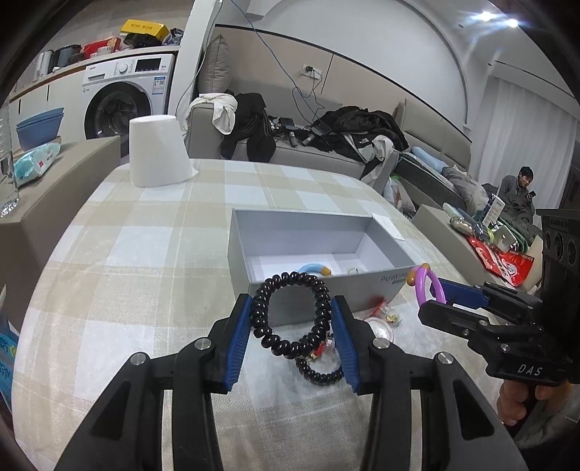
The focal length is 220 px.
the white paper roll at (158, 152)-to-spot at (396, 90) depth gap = 136.8 centimetres
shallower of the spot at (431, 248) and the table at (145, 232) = the table at (145, 232)
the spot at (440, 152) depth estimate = 215.2 centimetres
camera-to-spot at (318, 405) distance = 14.2 centimetres
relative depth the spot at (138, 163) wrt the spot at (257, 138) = -79.0 centimetres
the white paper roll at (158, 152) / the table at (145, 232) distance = 15.8 centimetres
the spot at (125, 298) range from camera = 16.7 centimetres
